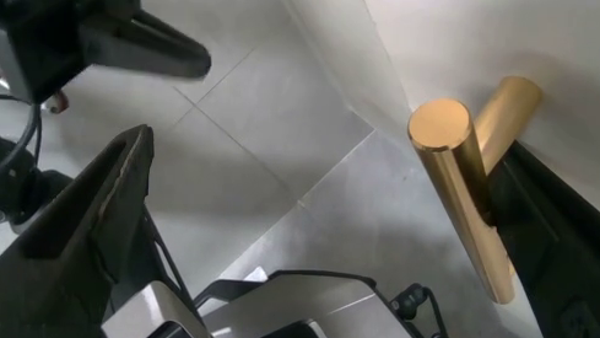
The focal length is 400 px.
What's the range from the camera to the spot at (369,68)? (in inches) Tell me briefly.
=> It's roughly 18.7 in from the lens.
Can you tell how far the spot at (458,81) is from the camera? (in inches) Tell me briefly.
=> That's 10.7 in.
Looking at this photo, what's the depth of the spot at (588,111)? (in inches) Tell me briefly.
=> Roughly 7.3 in from the viewpoint.
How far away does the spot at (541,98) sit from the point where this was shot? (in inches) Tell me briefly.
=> Roughly 8.0 in.
